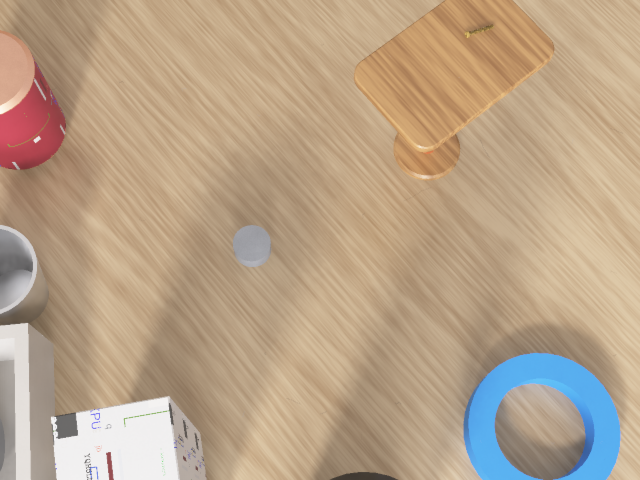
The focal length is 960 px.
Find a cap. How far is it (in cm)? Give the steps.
Location: (252, 246)
Opposite edges: (252, 225), (252, 266)
Size in the image = 266 - 225 = 41 px
Actual size: about 3.3 cm
Distance from the camera = focal length * actual size / size in the image = 960 * 3.3 / 41 = 77.3 cm
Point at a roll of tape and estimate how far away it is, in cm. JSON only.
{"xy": [565, 382], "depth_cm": 73.5}
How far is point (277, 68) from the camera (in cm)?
83.9
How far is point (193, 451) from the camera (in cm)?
65.9
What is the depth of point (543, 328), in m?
0.77
